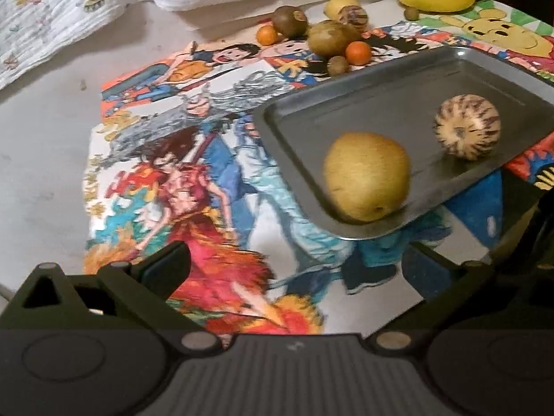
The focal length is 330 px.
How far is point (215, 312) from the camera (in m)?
0.180
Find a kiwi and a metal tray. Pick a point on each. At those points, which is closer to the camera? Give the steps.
Kiwi: at (289, 21), depth ≈ 49.3 cm
Metal tray: at (394, 98), depth ≈ 33.0 cm
Comparison: 33.0 < 49.3
Answer: metal tray
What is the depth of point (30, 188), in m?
0.503
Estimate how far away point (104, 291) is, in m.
0.081
